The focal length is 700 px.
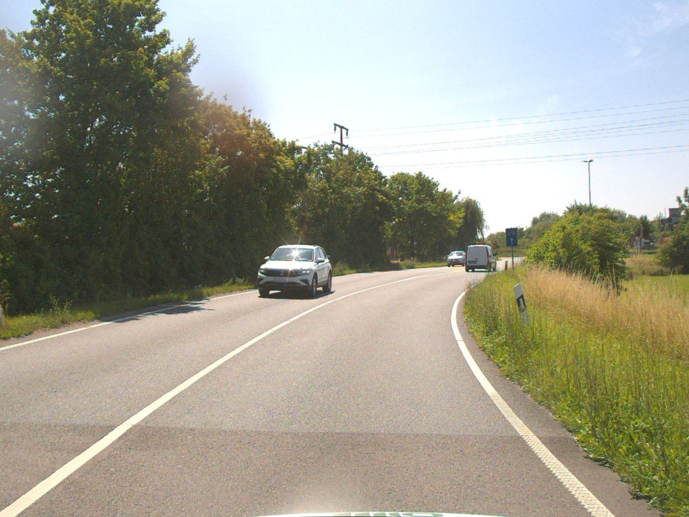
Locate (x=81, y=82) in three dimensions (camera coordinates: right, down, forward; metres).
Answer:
(-6.92, -4.41, 18.33)

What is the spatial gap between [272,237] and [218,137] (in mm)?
6976

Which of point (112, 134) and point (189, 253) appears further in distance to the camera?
point (189, 253)

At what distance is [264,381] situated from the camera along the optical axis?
326 inches

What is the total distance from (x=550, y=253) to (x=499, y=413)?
2129 cm

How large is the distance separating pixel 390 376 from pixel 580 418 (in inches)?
116

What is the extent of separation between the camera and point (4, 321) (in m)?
12.1

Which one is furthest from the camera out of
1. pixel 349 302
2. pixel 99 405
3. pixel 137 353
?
pixel 349 302

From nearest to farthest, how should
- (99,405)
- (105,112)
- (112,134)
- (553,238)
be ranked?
(99,405) → (105,112) → (112,134) → (553,238)

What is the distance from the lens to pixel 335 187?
158 ft

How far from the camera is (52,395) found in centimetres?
740

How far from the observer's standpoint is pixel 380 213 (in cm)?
5549

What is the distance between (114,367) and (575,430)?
5868 millimetres

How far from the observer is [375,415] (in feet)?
22.1

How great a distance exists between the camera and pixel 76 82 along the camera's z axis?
19.0m

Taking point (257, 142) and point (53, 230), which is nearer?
point (53, 230)

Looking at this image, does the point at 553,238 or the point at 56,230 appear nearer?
the point at 56,230

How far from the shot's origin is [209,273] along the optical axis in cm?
2841

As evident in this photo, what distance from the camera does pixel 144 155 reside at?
851 inches

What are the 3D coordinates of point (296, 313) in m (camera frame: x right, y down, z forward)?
(-1.18, 1.30, 17.32)

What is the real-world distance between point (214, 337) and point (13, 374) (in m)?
4.21

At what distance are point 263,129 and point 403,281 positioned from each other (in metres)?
9.64

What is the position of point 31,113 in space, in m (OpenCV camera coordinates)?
(-9.68, -4.29, 21.60)
